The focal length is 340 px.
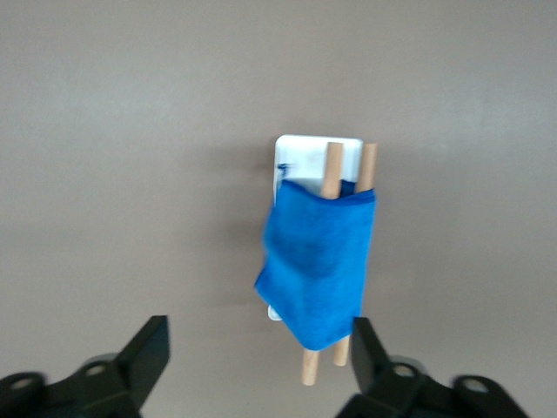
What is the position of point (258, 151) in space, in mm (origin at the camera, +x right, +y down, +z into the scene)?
(-27, -73, 406)

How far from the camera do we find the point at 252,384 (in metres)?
0.475

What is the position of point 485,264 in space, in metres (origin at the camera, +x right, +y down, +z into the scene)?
(0.292, 0.074, 0.479)

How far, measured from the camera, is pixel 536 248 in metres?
0.484

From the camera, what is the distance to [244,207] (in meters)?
0.418

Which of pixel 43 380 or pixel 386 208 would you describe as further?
pixel 386 208

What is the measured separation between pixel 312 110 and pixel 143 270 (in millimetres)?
286

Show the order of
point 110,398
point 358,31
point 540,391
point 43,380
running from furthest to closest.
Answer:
point 540,391 > point 358,31 > point 43,380 > point 110,398

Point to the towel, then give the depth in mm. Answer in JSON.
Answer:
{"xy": [318, 266], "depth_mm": 305}

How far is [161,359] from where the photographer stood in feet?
0.484

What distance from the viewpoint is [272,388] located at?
0.480m

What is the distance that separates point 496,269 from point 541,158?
16.5cm

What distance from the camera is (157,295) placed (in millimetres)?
429

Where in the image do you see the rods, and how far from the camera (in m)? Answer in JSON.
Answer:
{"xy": [332, 170], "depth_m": 0.301}

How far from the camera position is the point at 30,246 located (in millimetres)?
397

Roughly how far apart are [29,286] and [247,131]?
1.068 ft

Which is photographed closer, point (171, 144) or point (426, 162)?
point (171, 144)

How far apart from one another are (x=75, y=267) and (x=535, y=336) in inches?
26.24

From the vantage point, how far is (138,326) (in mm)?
435
